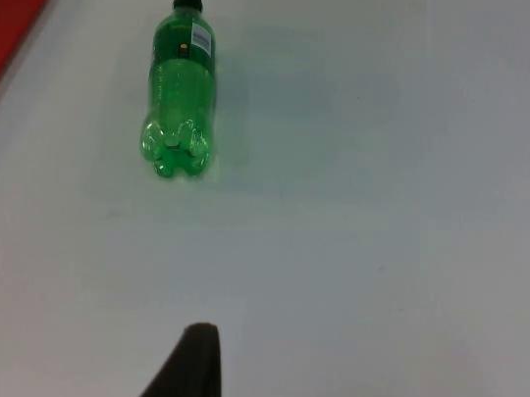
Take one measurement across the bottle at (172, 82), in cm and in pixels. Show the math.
Actual size: about 5.9 cm
Edge pixels: (149, 81), (215, 85)
Size in pixels = sqrt((215 - 149)^2 + (85 - 81)^2) = 66 px
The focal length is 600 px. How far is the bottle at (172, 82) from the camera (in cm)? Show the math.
Depth = focal length * actual size / size in pixels = 600 * 5.9 / 66 = 53.6 cm
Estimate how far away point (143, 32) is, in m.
0.664
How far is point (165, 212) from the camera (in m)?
0.497
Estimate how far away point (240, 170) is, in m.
0.526
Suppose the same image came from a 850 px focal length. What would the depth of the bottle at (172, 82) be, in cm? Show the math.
Depth = focal length * actual size / size in pixels = 850 * 5.9 / 66 = 76.0 cm
